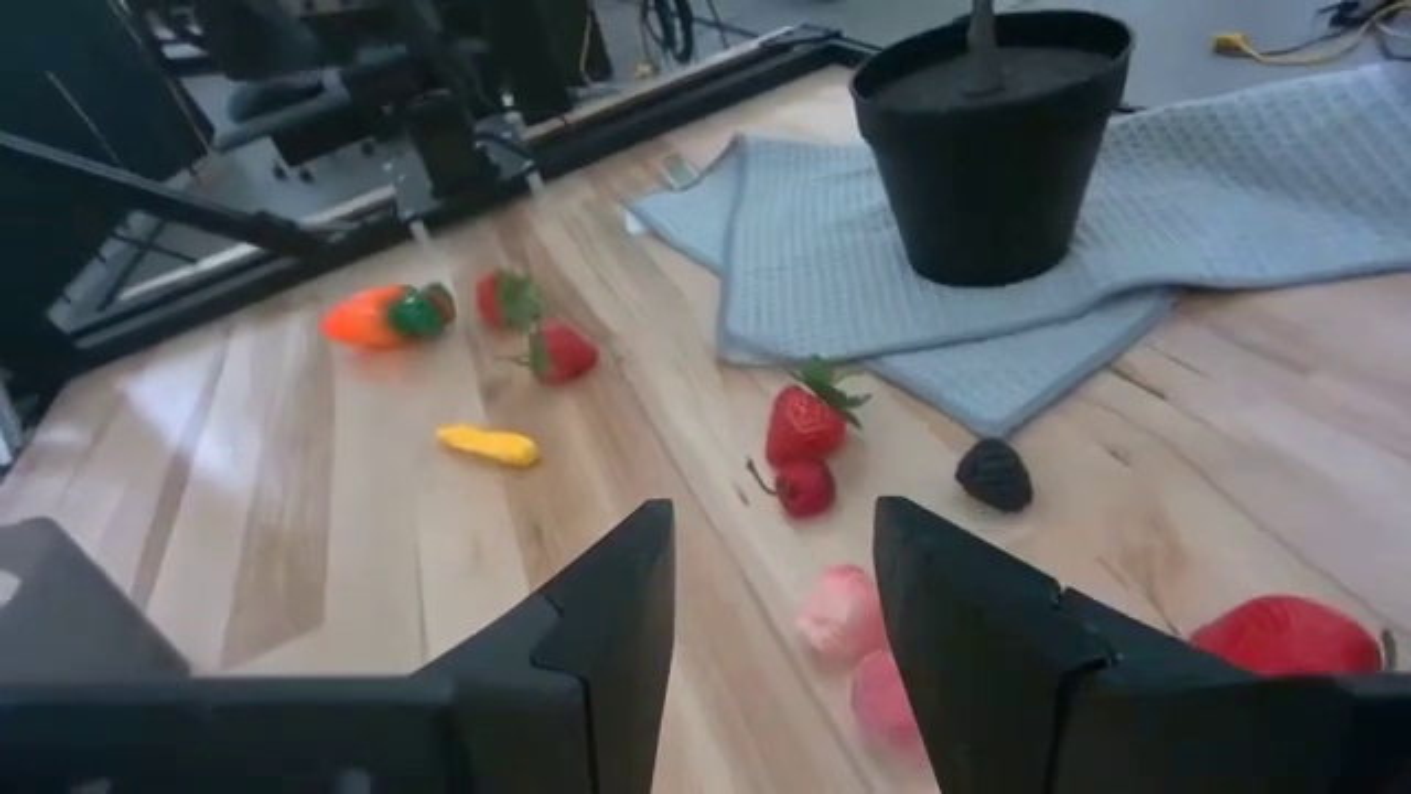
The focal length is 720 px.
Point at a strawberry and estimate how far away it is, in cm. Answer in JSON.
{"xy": [810, 417], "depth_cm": 28.7}
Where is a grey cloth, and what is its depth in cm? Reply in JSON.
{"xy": [1251, 179], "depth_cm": 35.5}
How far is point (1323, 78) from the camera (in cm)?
32.8
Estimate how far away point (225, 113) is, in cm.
85.7
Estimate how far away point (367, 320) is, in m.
0.457
